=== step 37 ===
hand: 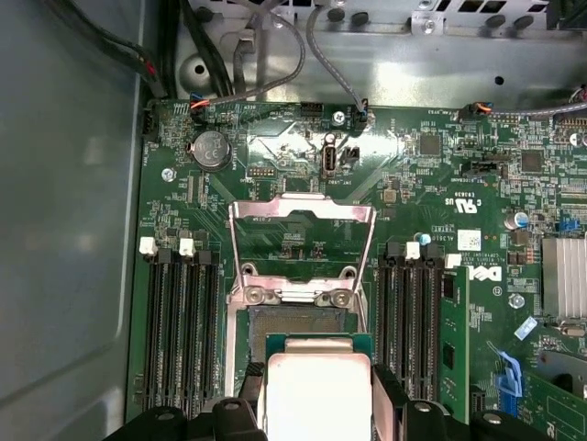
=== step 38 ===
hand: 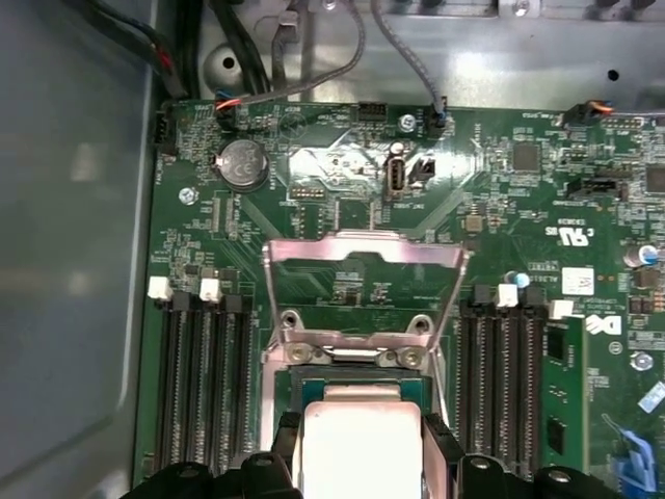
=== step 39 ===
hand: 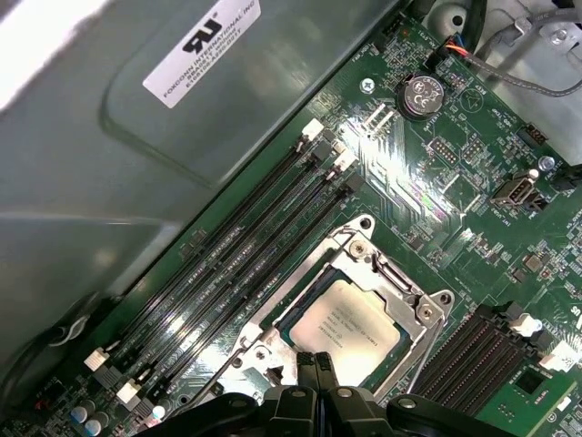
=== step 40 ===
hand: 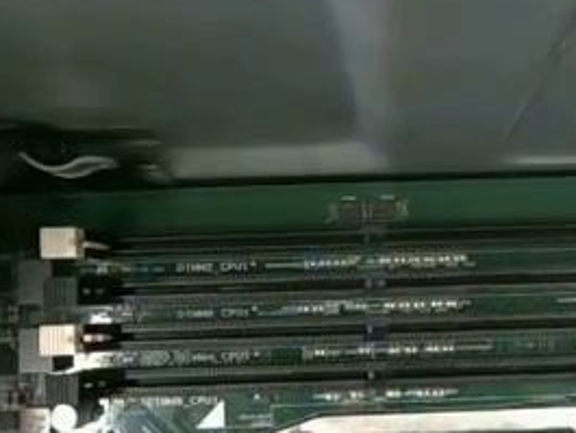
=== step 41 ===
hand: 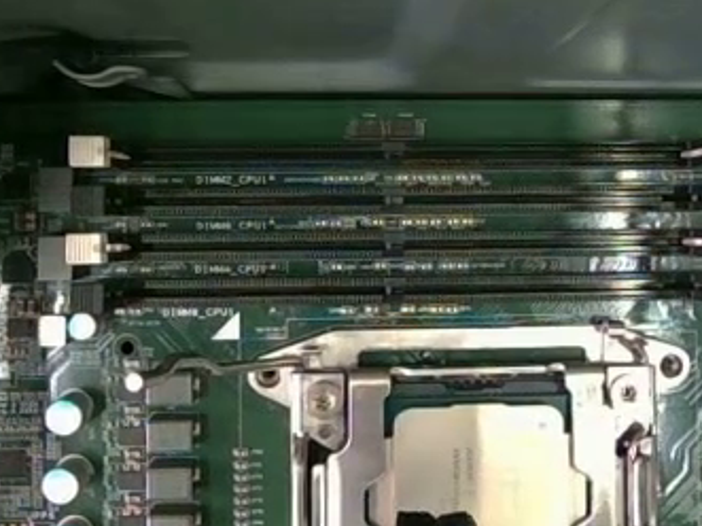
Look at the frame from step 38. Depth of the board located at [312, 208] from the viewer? ~178 mm
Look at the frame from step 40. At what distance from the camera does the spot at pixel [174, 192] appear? ~204 mm
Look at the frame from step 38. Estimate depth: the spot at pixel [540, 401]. ~166 mm
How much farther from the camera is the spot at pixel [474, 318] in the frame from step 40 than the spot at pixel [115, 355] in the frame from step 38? 29 mm
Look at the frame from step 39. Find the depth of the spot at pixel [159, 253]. ~179 mm
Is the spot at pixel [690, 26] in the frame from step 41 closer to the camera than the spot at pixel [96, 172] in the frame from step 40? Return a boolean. true
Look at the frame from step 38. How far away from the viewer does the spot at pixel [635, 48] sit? ~197 mm
